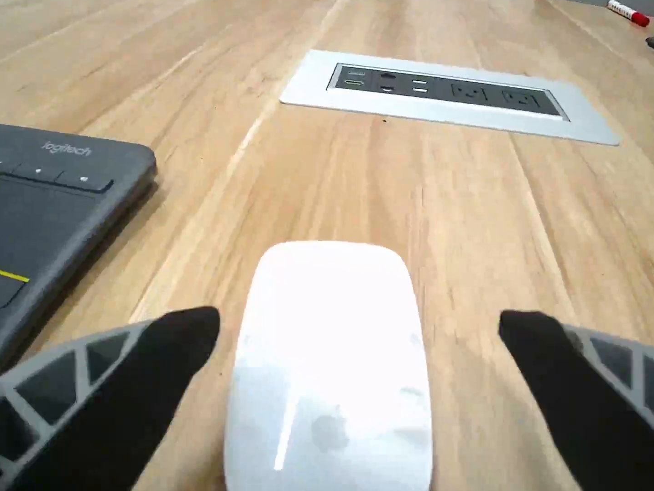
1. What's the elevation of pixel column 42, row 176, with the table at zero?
Around 2.0 cm
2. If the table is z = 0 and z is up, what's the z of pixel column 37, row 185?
Around 1.8 cm
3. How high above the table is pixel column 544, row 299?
Around 0.0 cm
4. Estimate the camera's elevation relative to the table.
Around 13.3 cm
